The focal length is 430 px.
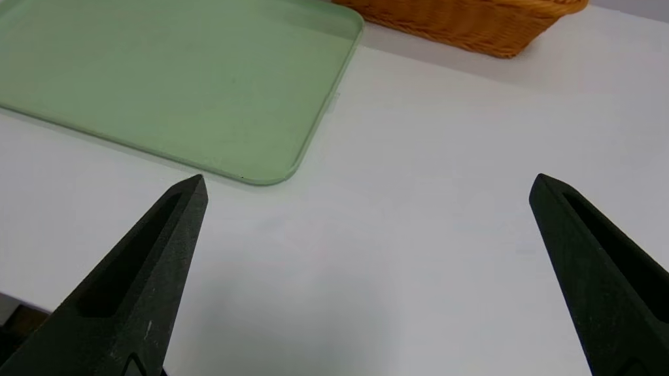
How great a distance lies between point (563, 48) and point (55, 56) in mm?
553

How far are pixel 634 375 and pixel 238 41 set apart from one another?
0.457 metres

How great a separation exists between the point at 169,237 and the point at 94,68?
1.325 ft

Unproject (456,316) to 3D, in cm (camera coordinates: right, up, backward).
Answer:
(8.8, -9.2, -30.1)

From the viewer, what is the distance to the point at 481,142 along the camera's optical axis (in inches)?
15.91

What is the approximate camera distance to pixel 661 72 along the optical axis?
1.618 ft

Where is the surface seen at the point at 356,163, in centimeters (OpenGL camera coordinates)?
(2.0, 2.2, -37.7)

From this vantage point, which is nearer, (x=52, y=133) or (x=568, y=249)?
(x=568, y=249)

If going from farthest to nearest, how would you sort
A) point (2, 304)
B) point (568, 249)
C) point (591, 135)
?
point (591, 135) → point (2, 304) → point (568, 249)

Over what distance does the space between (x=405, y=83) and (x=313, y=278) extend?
238mm

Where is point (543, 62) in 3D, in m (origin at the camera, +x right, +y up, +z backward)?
(0.236, 0.142, -0.485)

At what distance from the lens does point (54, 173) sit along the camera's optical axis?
346mm

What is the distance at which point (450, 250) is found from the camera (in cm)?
33.2

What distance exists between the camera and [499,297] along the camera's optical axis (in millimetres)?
312

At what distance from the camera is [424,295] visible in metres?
0.309

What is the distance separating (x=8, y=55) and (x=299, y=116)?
0.298 m

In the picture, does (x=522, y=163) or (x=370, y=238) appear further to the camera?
(x=522, y=163)

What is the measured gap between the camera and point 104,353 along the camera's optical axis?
63 millimetres

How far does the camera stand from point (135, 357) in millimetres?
73

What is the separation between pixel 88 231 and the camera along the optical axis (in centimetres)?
31.8

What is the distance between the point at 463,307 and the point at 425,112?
19.8cm

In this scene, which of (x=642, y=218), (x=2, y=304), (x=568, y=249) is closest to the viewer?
(x=568, y=249)

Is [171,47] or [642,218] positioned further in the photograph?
[171,47]
